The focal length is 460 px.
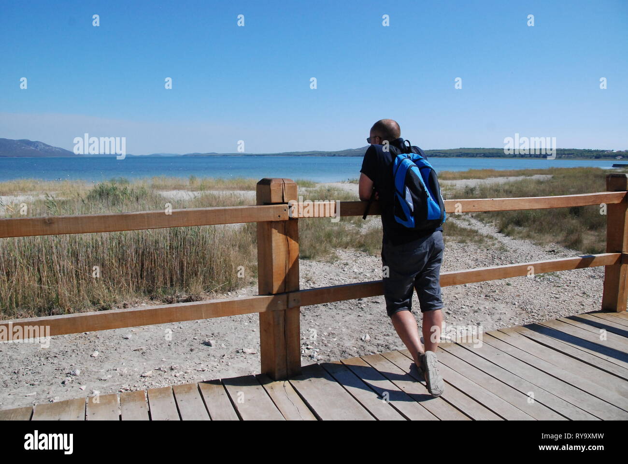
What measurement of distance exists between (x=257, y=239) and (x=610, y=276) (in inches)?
132

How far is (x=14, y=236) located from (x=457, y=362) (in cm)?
275

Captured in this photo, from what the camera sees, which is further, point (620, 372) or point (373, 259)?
point (373, 259)

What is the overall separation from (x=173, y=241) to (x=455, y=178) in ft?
111

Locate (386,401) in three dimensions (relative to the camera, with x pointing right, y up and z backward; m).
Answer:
(0.41, -0.96, -2.63)

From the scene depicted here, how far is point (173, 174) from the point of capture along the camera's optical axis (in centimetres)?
5991

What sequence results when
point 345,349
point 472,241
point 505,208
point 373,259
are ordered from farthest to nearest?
point 472,241 → point 373,259 → point 345,349 → point 505,208

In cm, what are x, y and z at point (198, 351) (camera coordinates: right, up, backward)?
(-125, -129, -503)

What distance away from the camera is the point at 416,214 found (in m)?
2.60

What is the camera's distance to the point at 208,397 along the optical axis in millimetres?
2664

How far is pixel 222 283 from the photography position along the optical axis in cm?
679

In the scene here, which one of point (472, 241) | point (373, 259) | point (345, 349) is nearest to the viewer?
point (345, 349)

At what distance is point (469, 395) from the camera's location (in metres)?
2.70

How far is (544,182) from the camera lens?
24875 millimetres

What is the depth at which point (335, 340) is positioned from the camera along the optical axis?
531cm

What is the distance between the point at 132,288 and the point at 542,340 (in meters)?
4.95

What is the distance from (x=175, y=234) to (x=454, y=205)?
478 centimetres

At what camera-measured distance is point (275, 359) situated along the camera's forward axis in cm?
286

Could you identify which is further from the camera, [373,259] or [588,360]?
[373,259]

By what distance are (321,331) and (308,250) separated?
12.7 ft

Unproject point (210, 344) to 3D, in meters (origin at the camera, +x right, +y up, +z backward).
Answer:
(-1.16, -1.26, -5.19)
